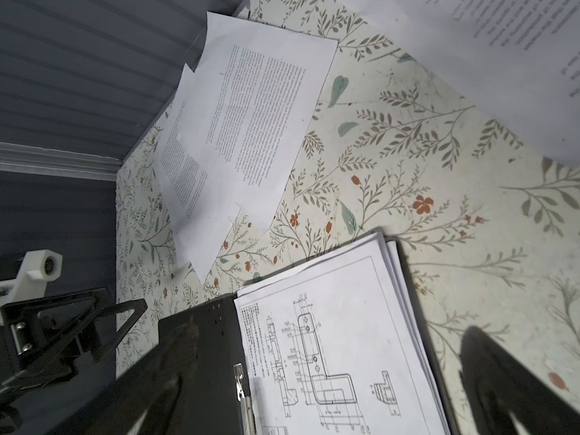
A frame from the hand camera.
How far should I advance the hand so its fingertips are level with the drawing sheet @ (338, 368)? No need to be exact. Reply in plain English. Along the tool axis, the drawing sheet @ (338, 368) sits beyond the tool tip by 8 cm.
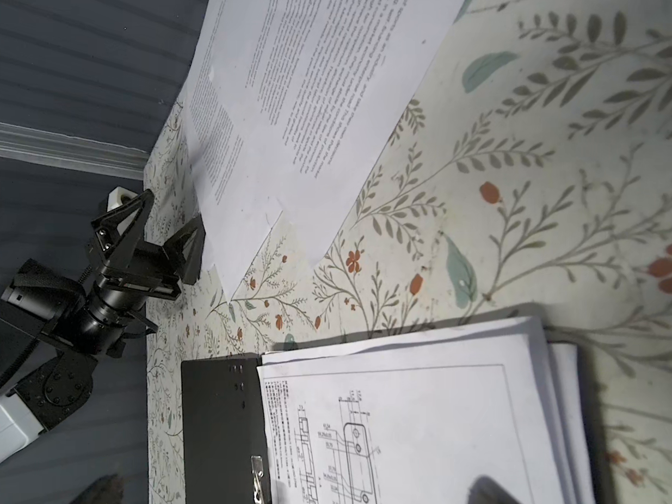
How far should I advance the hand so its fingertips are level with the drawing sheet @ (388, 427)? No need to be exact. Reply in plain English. Along the tool axis, the drawing sheet @ (388, 427) sits beyond the tool tip by 7 cm.
